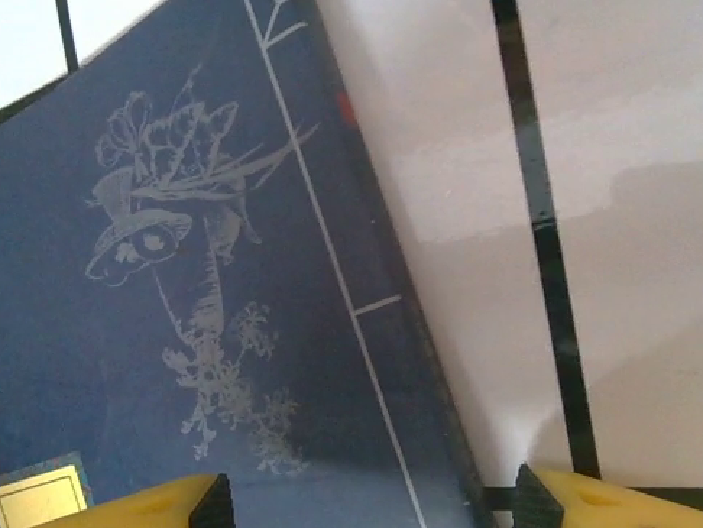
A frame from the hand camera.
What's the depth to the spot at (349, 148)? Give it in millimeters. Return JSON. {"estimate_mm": 100}
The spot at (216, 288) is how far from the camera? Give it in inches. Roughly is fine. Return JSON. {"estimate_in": 4}
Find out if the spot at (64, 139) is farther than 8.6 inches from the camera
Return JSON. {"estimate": false}
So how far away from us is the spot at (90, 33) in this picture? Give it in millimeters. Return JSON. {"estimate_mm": 135}
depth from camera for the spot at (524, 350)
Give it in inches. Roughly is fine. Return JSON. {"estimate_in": 4}
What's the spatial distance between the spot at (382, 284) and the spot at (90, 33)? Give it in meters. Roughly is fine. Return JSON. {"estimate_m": 0.10}
